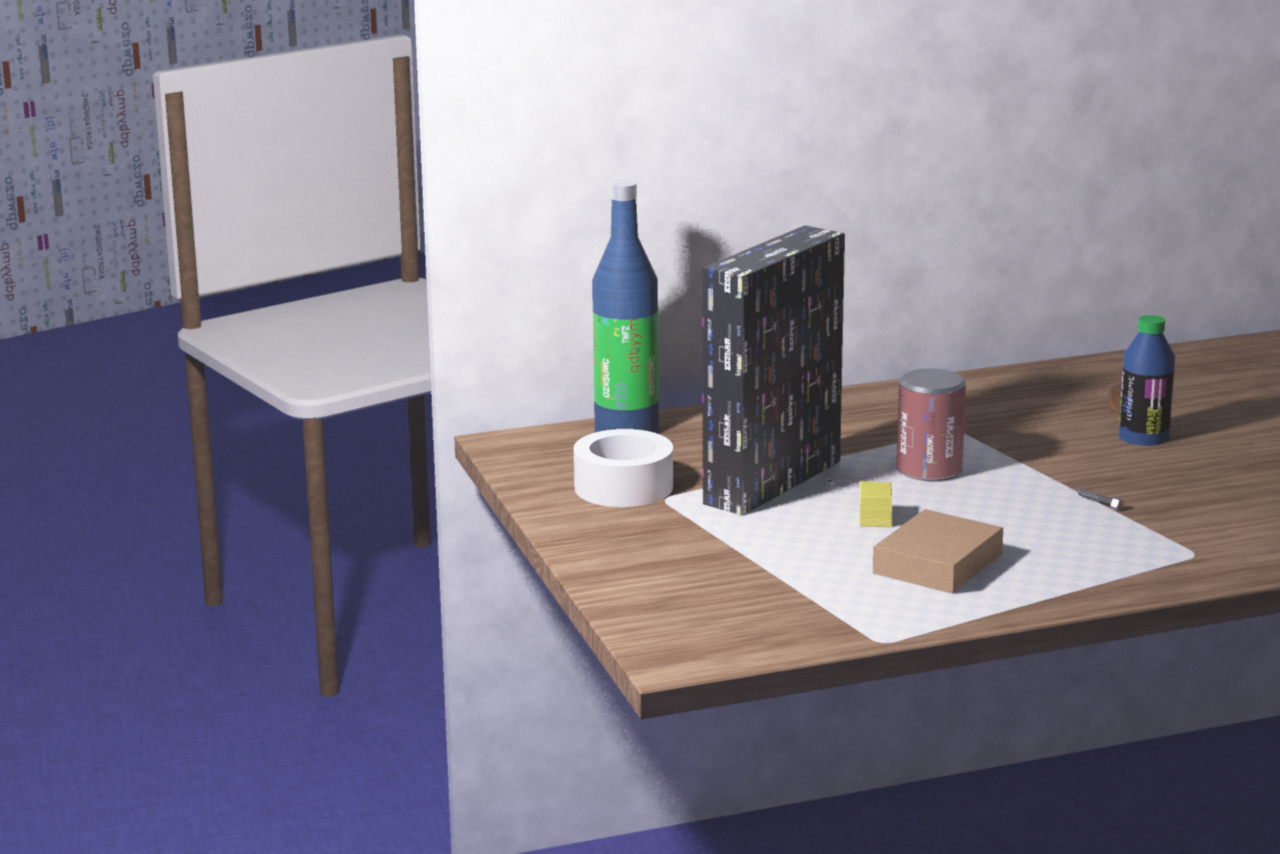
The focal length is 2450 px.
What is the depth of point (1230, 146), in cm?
312.8
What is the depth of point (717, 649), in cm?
234.3
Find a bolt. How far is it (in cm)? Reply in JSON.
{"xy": [1103, 499], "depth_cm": 265.4}
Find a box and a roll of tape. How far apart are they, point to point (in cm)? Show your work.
Box: at (771, 367), depth: about 262.2 cm
Roll of tape: at (623, 468), depth: about 265.2 cm
Difference across the image: about 19.2 cm
Depth difference = 265.2 - 262.2 = 3.0 cm
Total distance = sqrt(difference across the image^2 + depth difference^2) = sqrt(19.2^2 + 3.0^2) = 19.4 cm
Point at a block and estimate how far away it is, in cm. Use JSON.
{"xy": [875, 504], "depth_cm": 260.0}
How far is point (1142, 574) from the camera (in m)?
2.493
